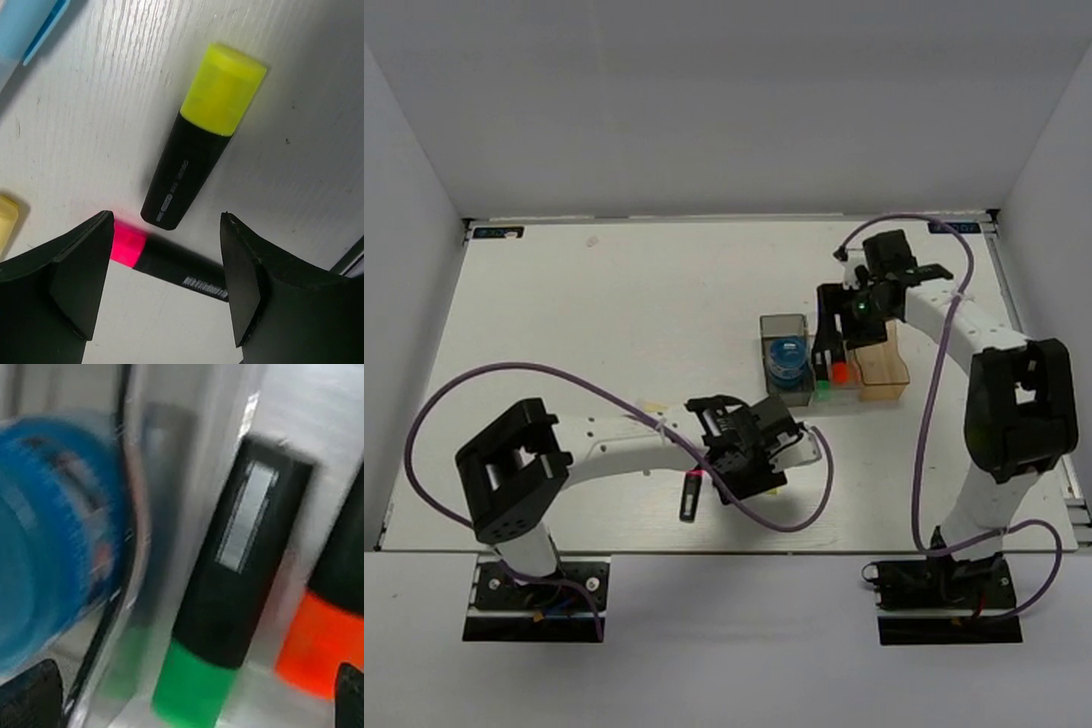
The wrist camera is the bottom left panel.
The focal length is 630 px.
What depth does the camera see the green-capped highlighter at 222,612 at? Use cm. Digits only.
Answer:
20.1
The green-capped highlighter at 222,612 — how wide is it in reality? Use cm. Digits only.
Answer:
2.6
